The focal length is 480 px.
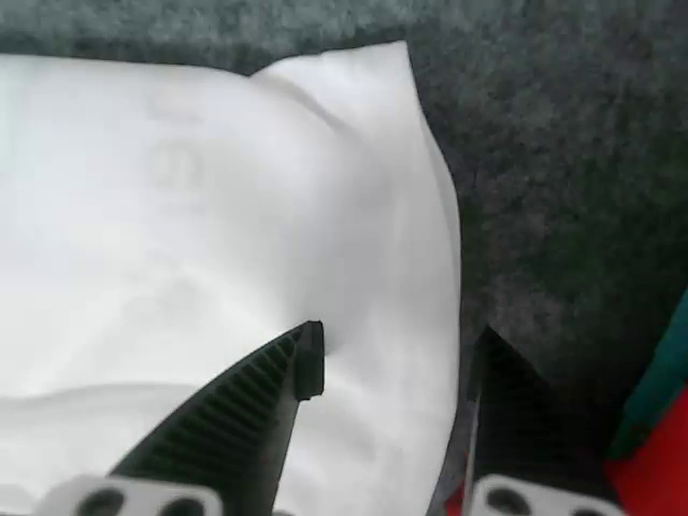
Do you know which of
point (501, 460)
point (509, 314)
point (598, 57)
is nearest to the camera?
point (501, 460)

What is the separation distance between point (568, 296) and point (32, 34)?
0.159m

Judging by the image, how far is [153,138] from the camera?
0.127 meters

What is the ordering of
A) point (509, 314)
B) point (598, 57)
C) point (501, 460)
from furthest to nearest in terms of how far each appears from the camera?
point (509, 314) > point (598, 57) > point (501, 460)

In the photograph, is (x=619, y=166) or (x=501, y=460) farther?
(x=619, y=166)

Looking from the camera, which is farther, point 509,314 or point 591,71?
point 509,314

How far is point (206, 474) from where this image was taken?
0.078 m

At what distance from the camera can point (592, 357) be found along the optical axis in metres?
0.149

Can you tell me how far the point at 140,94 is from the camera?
0.125 meters

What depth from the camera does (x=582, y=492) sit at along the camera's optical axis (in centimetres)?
7.4

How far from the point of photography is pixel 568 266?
0.139 meters

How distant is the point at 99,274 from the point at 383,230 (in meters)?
0.080

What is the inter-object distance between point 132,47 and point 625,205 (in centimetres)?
13.5

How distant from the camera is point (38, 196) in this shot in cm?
13.3

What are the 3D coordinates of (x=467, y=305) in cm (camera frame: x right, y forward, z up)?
(3.3, 14.3, -1.4)

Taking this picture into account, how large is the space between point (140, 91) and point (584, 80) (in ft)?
0.369

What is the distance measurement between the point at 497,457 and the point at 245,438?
0.145ft

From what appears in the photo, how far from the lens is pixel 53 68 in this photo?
0.403 ft

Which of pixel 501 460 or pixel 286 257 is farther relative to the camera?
pixel 286 257

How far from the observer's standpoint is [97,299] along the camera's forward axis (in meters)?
0.136

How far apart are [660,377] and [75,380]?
169 millimetres

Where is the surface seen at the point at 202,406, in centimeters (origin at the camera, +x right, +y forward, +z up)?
(-2.9, 9.2, -2.8)

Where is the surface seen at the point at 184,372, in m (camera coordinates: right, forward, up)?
(-0.049, 0.140, -0.033)
